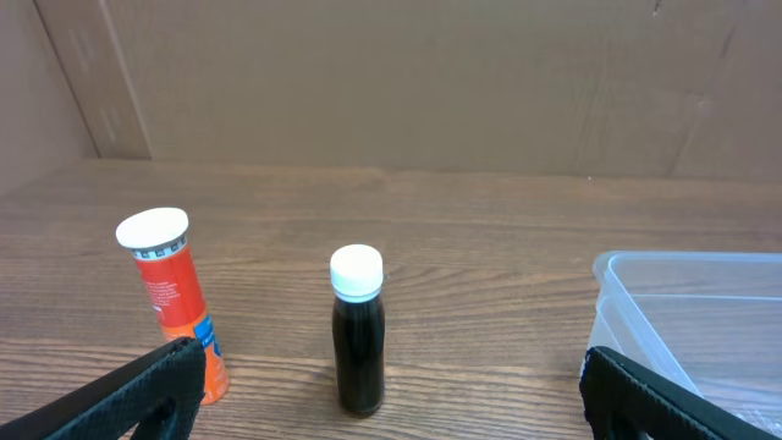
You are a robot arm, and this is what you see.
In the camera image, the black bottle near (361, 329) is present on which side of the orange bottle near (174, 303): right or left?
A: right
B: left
A
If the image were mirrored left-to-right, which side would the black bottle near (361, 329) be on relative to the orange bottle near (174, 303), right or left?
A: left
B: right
A
